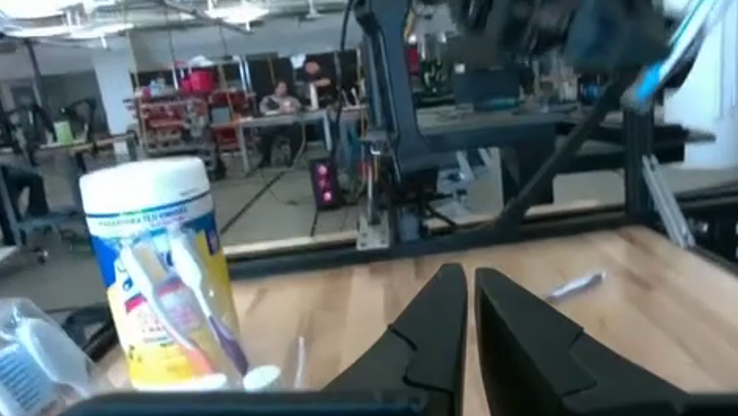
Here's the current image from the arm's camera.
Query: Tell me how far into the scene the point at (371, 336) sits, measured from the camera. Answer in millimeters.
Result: 554 mm
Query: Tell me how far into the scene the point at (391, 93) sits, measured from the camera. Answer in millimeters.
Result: 717 mm
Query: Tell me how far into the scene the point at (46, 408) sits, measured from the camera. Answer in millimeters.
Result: 211 mm
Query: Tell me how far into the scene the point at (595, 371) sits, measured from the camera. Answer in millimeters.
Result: 61 mm
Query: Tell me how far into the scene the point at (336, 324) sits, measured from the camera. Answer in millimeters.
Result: 595 mm
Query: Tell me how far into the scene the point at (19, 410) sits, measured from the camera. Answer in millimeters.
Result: 202 mm
